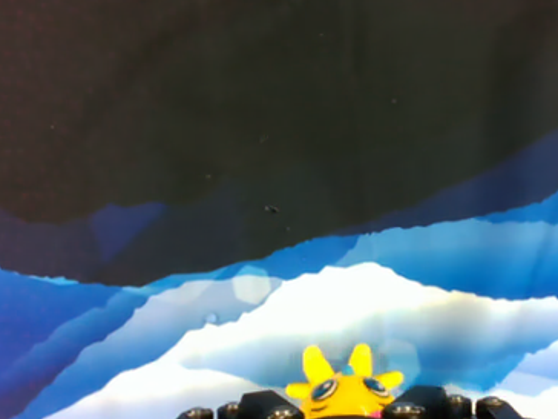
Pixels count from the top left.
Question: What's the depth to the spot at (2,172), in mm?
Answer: 350 mm

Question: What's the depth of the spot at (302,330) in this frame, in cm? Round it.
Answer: 34 cm

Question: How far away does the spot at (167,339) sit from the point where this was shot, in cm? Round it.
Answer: 34 cm

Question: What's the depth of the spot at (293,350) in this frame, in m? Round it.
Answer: 0.34 m

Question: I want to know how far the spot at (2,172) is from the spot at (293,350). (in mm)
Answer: 165 mm

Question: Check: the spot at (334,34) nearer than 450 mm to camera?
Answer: yes

